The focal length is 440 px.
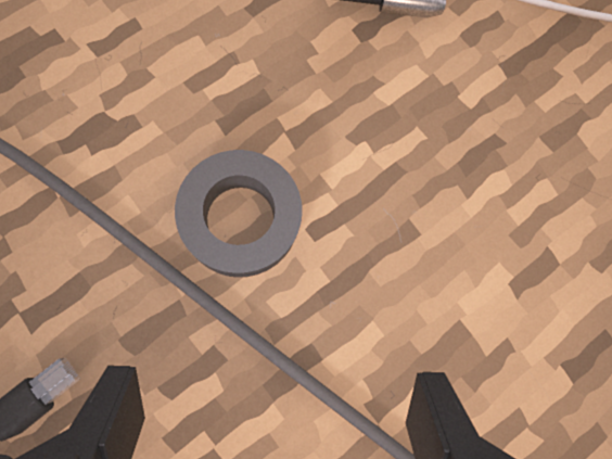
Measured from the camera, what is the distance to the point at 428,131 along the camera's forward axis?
0.232m

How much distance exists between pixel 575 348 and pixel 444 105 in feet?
0.450

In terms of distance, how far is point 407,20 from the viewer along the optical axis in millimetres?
245

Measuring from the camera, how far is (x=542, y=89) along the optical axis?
0.244 m

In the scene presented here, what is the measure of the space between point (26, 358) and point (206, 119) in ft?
0.453

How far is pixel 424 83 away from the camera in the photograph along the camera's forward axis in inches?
9.35

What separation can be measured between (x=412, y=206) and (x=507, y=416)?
0.107 metres

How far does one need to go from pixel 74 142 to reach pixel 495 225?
0.214m

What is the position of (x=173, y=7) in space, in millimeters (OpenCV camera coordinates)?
(-71, -119, 231)

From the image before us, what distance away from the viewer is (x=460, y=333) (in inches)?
8.32

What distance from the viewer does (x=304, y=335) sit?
0.203 metres

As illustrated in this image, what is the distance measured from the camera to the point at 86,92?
0.216 m

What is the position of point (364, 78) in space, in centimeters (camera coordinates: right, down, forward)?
(3.1, -8.0, 23.4)

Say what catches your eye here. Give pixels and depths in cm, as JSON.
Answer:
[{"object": "plug", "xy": [29, 400], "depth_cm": 17.3}]

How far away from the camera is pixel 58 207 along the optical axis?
20.3 centimetres
